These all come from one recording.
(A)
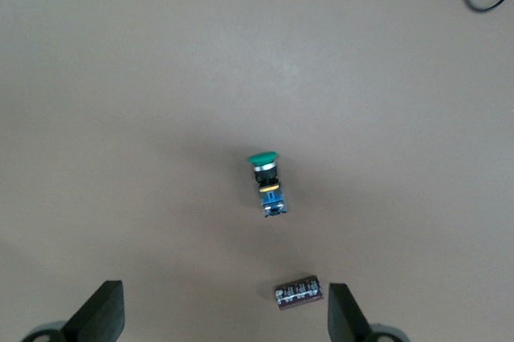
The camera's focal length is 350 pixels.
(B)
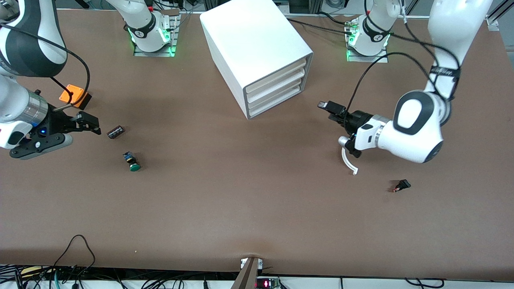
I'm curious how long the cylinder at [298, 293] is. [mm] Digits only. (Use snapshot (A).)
62

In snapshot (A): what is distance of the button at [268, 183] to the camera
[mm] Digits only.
441

